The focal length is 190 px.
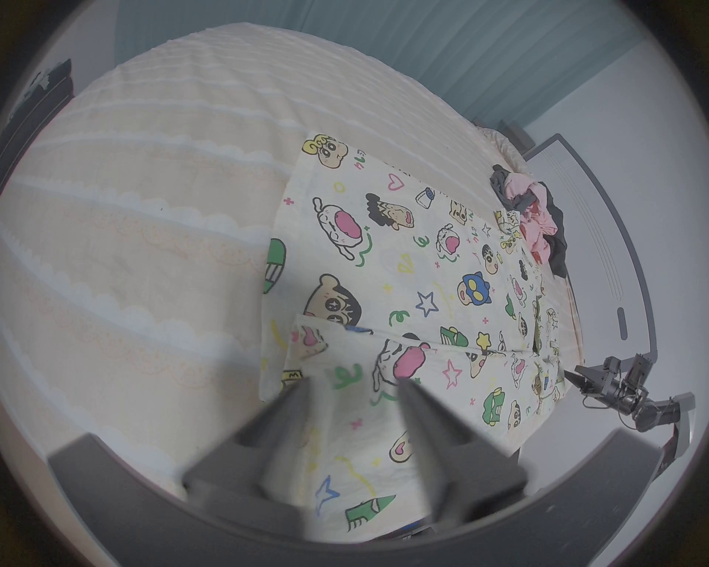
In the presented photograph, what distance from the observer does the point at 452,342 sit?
0.160 meters

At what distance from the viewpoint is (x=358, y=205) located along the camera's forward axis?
0.555 ft

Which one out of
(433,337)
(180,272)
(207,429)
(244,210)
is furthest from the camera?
(433,337)

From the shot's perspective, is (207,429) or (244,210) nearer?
(207,429)

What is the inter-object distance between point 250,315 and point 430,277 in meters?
0.157

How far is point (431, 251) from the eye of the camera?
19.5 centimetres

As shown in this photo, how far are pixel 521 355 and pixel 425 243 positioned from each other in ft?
0.763

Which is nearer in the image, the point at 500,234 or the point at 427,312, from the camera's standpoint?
the point at 427,312

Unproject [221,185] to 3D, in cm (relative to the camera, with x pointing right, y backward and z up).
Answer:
(-10.3, -12.1, 7.6)

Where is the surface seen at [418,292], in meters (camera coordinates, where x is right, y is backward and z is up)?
(0.058, -0.166, -0.008)

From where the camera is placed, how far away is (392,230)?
178mm

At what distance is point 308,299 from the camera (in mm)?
118

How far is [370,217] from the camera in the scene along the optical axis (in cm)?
17.0

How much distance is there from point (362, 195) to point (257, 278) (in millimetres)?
125

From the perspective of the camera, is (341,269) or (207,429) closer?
(207,429)

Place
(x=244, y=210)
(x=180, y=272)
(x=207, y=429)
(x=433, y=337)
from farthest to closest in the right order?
(x=433, y=337)
(x=244, y=210)
(x=180, y=272)
(x=207, y=429)

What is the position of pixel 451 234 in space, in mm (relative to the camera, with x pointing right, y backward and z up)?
(127, -227, 64)

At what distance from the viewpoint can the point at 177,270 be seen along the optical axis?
0.304ft

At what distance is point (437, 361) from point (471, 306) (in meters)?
0.101

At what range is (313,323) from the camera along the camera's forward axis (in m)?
0.112

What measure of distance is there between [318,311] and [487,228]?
13.24 inches

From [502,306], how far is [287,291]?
0.297m

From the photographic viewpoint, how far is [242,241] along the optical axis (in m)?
0.117
